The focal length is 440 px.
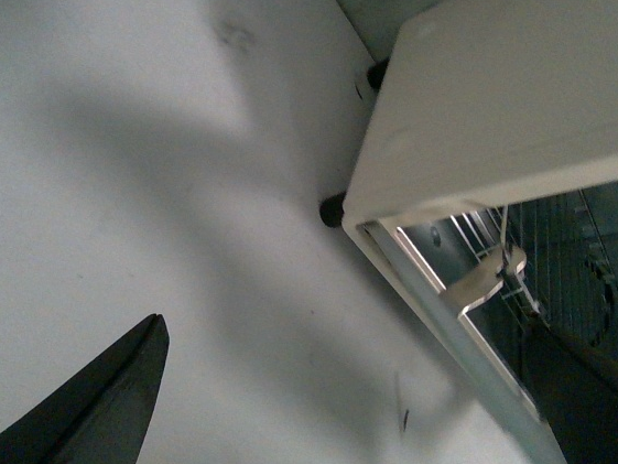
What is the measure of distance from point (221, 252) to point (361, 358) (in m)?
0.113

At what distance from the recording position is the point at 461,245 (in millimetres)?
338

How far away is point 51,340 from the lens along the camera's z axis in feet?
0.432

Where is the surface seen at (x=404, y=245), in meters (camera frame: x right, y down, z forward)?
(0.044, 0.006, 0.203)

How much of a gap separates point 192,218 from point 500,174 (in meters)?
0.121

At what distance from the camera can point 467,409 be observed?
35.3 cm

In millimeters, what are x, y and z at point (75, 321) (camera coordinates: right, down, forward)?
(-75, 29, 138)

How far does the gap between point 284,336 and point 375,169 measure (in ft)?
0.297

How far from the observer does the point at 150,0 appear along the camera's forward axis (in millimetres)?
192

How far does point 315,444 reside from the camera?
0.683 feet

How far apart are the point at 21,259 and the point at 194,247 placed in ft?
0.210

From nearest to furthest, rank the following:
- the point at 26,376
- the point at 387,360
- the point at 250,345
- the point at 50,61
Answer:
the point at 26,376
the point at 50,61
the point at 250,345
the point at 387,360

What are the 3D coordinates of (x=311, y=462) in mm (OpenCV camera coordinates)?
(1, 106, 204)

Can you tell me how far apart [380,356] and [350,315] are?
0.036 meters

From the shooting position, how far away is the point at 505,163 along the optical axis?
0.159 m

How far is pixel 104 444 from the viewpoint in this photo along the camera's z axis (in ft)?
0.243

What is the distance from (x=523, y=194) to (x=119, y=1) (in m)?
0.177

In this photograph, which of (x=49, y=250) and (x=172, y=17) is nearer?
(x=49, y=250)

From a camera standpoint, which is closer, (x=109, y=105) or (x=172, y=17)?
(x=109, y=105)

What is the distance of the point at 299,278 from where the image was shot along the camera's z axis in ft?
0.745

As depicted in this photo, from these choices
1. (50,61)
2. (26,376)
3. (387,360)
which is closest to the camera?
(26,376)

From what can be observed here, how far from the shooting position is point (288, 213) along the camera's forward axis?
231mm
